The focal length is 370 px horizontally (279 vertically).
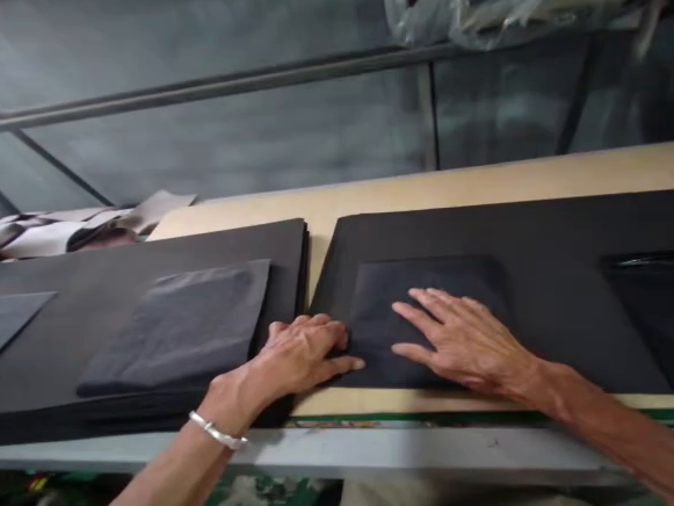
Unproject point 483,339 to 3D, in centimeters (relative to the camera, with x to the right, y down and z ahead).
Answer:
(12.9, 10.1, 31.3)

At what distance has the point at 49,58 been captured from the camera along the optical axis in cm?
160.7

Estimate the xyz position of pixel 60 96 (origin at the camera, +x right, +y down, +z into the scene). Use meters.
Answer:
(-1.106, -0.822, 1.645)

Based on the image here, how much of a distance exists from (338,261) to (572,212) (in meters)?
0.341

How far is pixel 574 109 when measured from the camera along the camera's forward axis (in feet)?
3.442

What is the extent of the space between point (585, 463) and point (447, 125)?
156.7 cm

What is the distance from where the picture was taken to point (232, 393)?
10.61 inches

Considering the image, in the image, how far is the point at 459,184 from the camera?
672 millimetres

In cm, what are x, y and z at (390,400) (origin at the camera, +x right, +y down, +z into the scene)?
(5.3, 19.1, 34.0)

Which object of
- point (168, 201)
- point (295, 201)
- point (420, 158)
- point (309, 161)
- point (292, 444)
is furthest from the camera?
point (309, 161)

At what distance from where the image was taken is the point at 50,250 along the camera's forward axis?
2.597ft

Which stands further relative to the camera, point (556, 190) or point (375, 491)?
point (556, 190)

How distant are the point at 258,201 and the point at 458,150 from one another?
109.0cm

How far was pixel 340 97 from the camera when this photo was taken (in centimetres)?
159.1

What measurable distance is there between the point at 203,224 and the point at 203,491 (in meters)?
0.624

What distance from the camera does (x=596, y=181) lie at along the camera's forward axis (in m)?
0.580

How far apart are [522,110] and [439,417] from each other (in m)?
1.642

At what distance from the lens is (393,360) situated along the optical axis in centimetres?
36.8

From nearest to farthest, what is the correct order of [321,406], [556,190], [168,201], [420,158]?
[321,406] < [556,190] < [168,201] < [420,158]

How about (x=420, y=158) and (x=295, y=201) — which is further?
(x=420, y=158)

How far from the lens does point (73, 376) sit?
38.6 cm

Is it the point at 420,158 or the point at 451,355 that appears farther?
the point at 420,158

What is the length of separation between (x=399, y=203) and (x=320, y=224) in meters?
0.147
